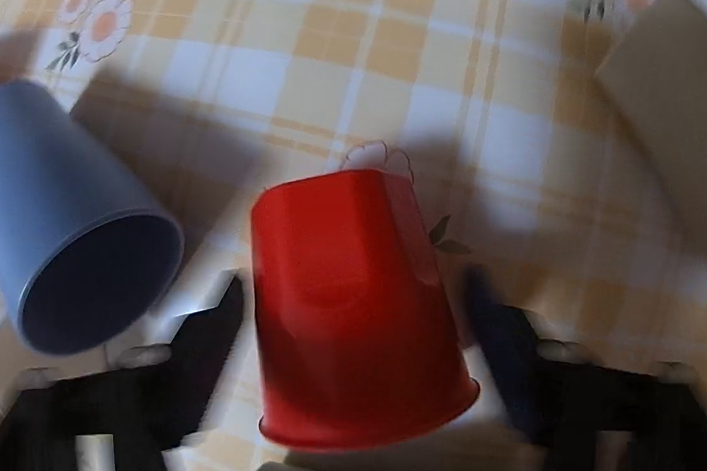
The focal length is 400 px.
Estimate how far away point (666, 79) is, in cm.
9.4
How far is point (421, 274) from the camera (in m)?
0.092
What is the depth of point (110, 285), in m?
0.126
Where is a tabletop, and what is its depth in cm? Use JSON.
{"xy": [422, 9], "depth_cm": 14.5}
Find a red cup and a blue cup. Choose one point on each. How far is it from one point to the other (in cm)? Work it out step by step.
Red cup: at (351, 306), depth ~ 8.4 cm
Blue cup: at (62, 214), depth ~ 8.7 cm
Difference across the image ~ 8.0 cm
Depth difference = 8.7 - 8.4 = 0.3 cm
Distance = sqrt(difference across the image**2 + depth difference**2) = sqrt(8.0**2 + 0.3**2) = 8.0 cm
